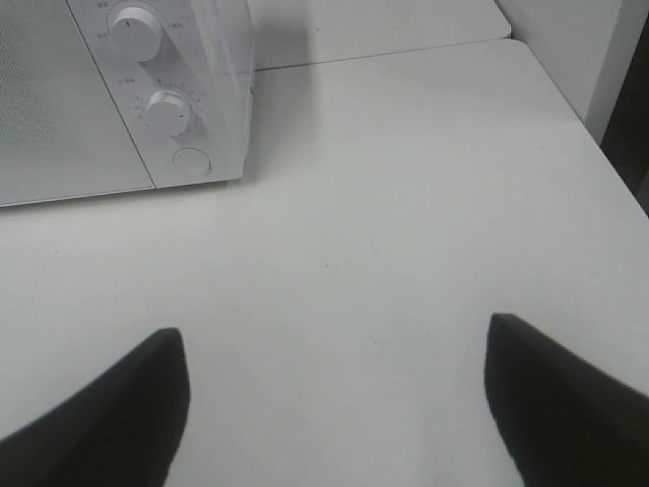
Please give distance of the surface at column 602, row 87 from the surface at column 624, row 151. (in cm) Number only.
8.9
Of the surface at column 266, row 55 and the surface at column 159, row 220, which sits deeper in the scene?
surface at column 266, row 55
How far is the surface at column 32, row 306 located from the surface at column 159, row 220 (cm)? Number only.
12.9
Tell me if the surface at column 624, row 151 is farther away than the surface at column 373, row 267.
yep
